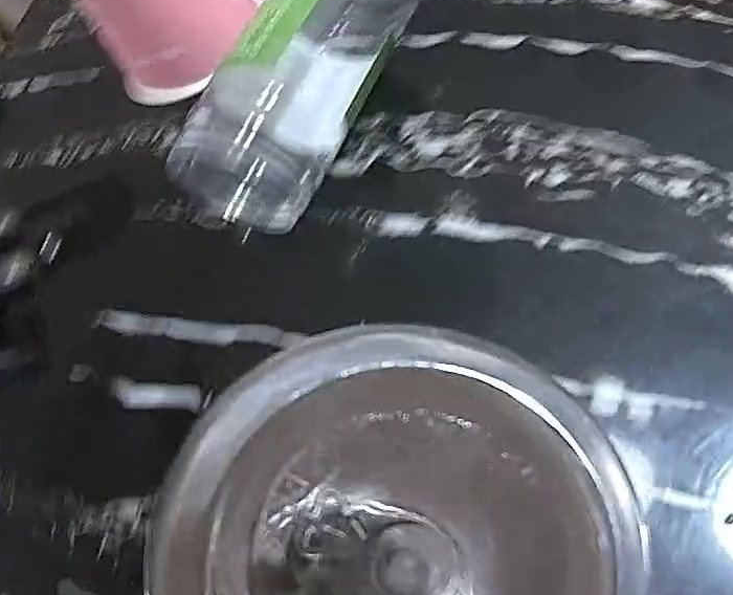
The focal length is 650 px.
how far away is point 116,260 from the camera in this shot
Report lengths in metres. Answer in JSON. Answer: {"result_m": 0.287}
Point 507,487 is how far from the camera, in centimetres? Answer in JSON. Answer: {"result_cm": 8.8}
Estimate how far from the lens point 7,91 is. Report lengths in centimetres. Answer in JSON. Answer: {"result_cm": 38.7}
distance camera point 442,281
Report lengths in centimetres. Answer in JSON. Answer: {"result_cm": 23.7}
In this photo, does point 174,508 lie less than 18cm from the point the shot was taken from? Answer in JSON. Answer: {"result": true}
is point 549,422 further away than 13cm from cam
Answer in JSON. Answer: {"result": false}
